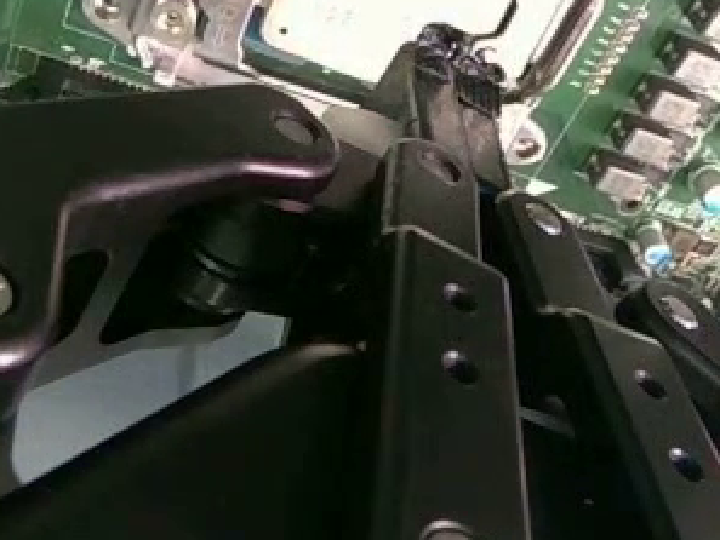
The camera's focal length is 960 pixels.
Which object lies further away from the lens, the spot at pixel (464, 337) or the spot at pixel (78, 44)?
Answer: My answer is the spot at pixel (78, 44).
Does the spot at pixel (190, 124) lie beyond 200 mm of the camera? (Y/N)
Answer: N.
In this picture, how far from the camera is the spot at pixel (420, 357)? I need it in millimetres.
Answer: Looks like 83 mm.
